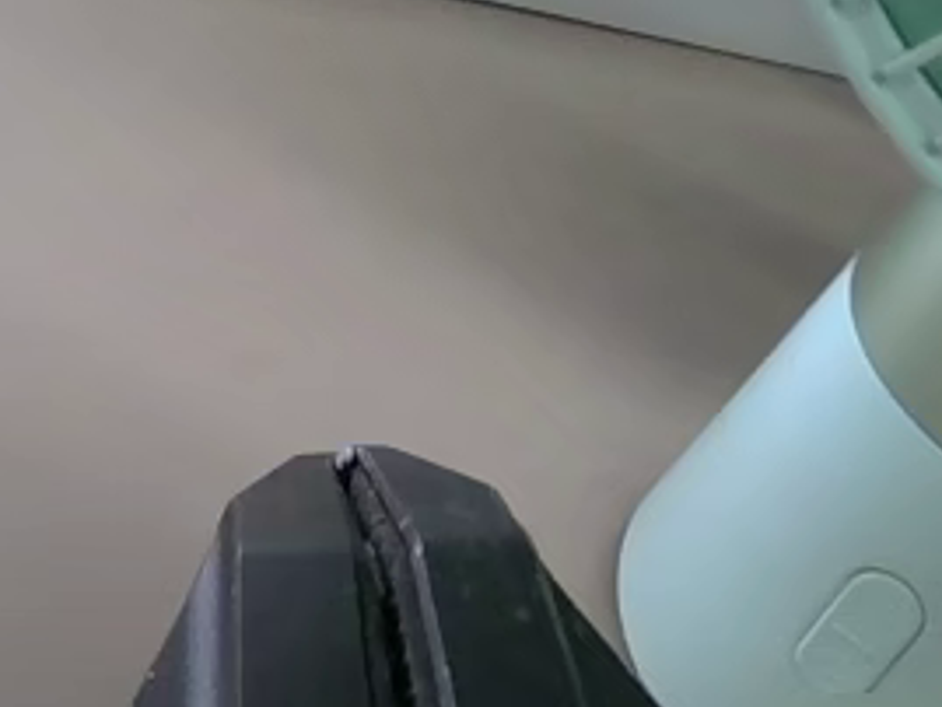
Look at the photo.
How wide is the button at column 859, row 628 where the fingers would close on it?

1.0 cm

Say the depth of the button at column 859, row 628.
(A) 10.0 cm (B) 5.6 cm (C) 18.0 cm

(C)

